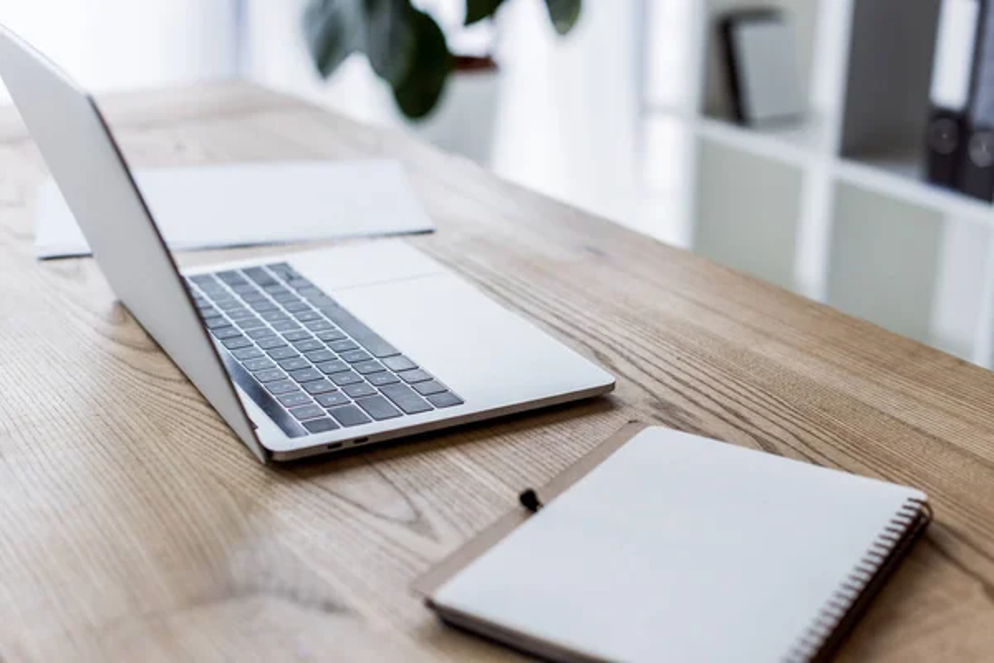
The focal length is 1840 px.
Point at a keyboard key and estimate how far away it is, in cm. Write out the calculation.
Pixel: (360, 332)
Edges: (325, 307), (393, 355)
Span in the image = √((393 − 325)² + (355 − 307)²) = 83 px
True span ≈ 5.3 cm
Distance = focal length × true span ÷ span in the image = 1840 × 5.3 ÷ 83 = 117.5 cm
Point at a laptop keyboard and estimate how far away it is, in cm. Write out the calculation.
Pixel: (307, 352)
Edges: (188, 285), (456, 405)
Span in the image = √((456 − 188)² + (405 − 285)²) = 294 px
True span ≈ 18.4 cm
Distance = focal length × true span ÷ span in the image = 1840 × 18.4 ÷ 294 = 115.2 cm
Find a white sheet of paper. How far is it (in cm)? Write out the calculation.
Pixel: (254, 206)
Edges: (38, 219), (413, 196)
Span in the image = √((413 − 38)² + (219 − 196)²) = 376 px
True span ≈ 29.1 cm
Distance = focal length × true span ÷ span in the image = 1840 × 29.1 ÷ 376 = 142.4 cm
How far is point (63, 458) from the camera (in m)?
1.062
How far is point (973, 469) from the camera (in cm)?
105.4
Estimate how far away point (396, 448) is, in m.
1.075
